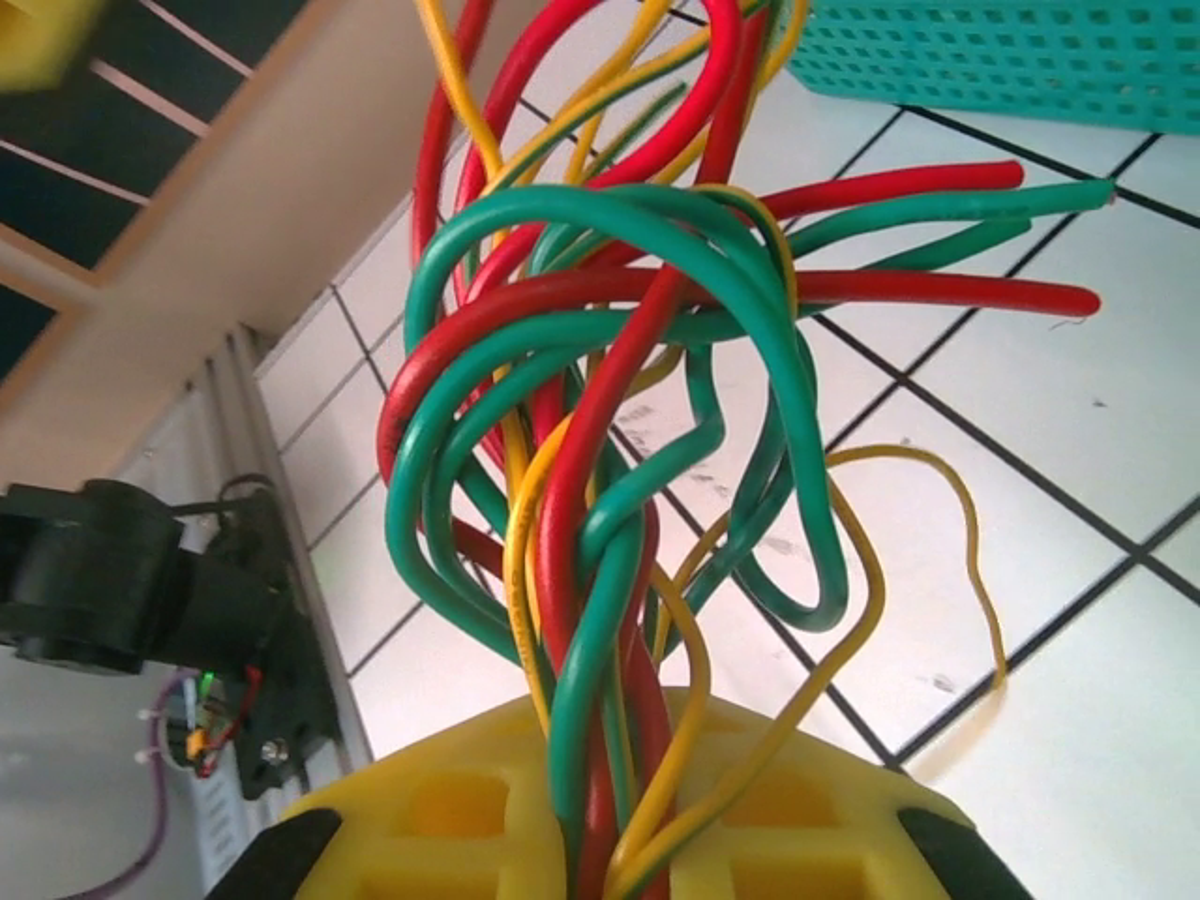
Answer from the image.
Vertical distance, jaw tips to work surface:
18 cm
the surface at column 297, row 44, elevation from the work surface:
10 cm
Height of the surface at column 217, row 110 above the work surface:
11 cm
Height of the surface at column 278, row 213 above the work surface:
3 cm
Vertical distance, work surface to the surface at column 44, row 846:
2 cm
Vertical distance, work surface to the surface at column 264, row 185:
5 cm
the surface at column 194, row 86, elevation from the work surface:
13 cm
